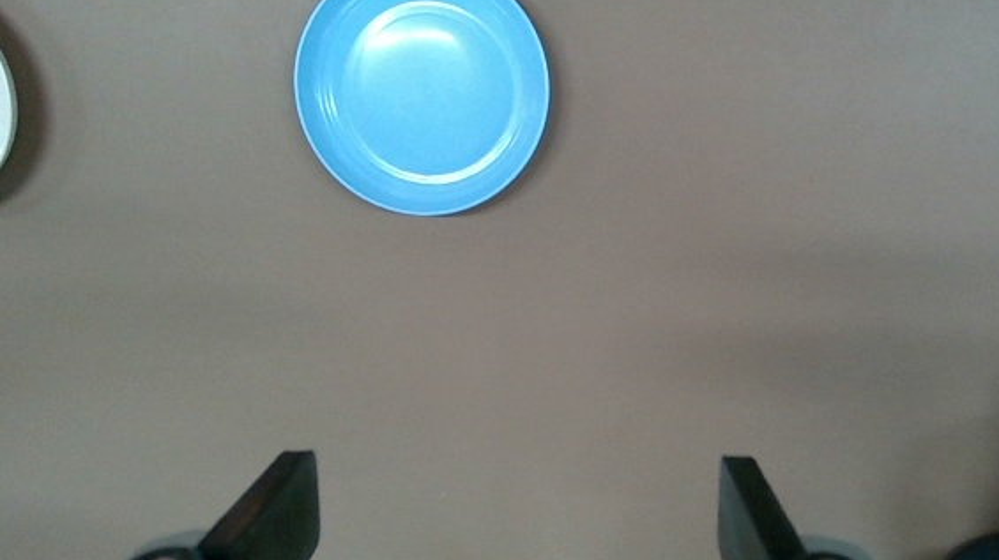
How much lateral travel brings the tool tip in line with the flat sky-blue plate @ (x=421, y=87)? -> left 0.104 meters
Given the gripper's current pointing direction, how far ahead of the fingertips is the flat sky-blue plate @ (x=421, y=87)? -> around 0.401 meters
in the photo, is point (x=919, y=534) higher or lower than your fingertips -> lower
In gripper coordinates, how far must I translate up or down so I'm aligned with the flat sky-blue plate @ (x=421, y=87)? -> up 0.123 meters
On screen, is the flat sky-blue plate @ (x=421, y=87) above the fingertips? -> yes
